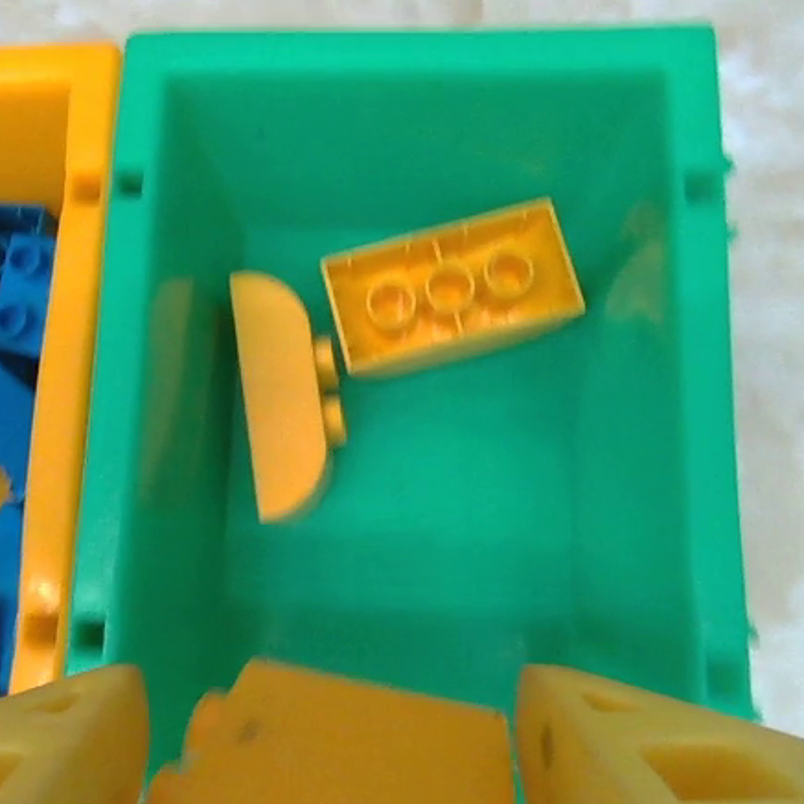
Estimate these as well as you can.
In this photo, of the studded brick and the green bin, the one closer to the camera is the green bin.
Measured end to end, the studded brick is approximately 6.3 centimeters.
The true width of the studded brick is 3.2 centimeters.
